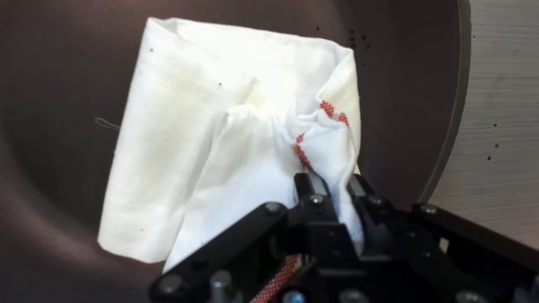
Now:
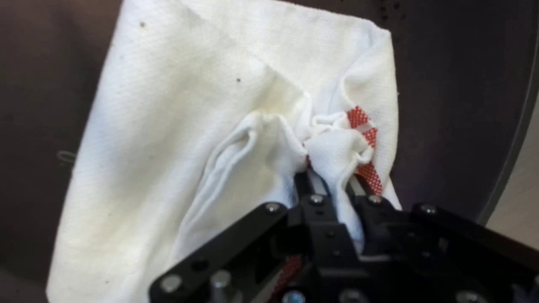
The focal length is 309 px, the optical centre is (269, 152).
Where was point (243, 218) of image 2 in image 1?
on the gripper
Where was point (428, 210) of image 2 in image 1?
on the gripper
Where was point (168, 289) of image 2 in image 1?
on the gripper
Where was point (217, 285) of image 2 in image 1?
on the gripper
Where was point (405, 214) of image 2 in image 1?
on the gripper
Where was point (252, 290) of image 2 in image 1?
on the gripper
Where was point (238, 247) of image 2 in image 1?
on the gripper
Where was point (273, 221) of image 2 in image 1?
on the gripper
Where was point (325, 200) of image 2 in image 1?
on the gripper
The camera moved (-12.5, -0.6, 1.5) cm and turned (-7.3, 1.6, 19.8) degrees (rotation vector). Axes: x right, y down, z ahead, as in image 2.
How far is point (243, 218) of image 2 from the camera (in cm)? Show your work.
Match in image 1: it moves with the camera, so can't triangulate
Depth ≈ 11.6 cm
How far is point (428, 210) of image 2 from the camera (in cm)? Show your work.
Match in image 1: it moves with the camera, so can't triangulate
Depth ≈ 12.0 cm
